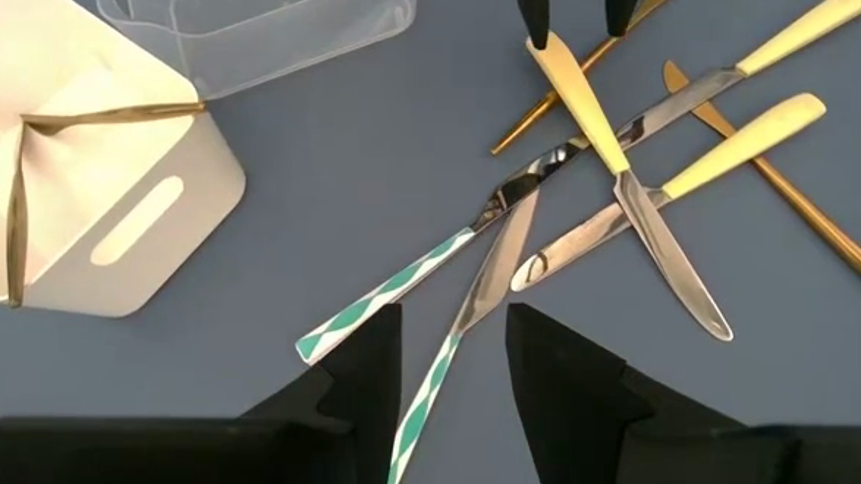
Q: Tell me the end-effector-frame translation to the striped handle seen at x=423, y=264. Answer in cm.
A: The gripper should go 0.3 cm to the left, 5.2 cm down and 15.7 cm forward.
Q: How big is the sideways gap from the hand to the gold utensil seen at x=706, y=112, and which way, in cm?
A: Maybe 17.8 cm to the right.
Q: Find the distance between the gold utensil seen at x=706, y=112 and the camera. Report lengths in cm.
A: Roughly 29.9 cm from the viewpoint.
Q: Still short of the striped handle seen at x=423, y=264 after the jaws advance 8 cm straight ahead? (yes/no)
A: Yes
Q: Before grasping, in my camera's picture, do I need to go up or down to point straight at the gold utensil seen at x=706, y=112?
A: The answer is up.
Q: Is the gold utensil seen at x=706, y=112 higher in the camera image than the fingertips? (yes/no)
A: Yes.
